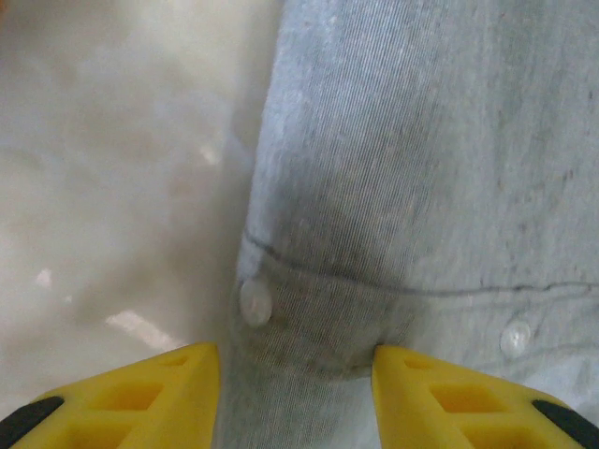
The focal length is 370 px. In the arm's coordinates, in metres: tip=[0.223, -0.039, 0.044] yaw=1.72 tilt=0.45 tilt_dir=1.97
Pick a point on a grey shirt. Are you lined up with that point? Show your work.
Grey shirt: at (423, 217)
Where the gripper would land: (296, 361)
Error right in the image ≈ 0.035 m
Error up in the image ≈ 0.035 m
Image right, in the arm's axes = (cos(yaw), sin(yaw)) = (cos(1.72), sin(1.72)) = (-0.149, 0.989)
Image up, in the arm's axes = (-sin(yaw), cos(yaw)) = (-0.989, -0.149)
Move = error right × image right + error up × image up = 0.035 × (-0.149, 0.989) + 0.035 × (-0.989, -0.149) = (-0.040, 0.029) m
Goal = tip + move = (0.223, -0.039) + (-0.040, 0.029) = (0.183, -0.010) m
Distance to move = √((-0.040)² + 0.029²) = 0.049 m
Lined up (within 0.02 m)? 0.049 ≥ 0.02, so no
